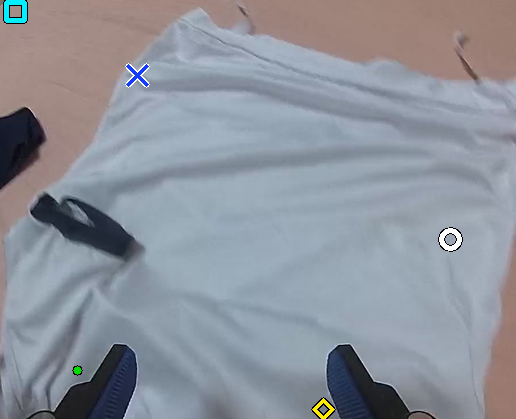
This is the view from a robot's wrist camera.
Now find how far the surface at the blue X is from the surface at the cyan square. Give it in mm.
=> 567
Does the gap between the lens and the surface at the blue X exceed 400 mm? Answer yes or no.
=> no
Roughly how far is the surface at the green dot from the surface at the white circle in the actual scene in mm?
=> 243
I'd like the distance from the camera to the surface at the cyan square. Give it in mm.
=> 531
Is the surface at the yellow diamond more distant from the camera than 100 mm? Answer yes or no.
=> yes
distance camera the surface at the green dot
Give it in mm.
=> 184
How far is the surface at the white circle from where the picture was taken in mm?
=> 187
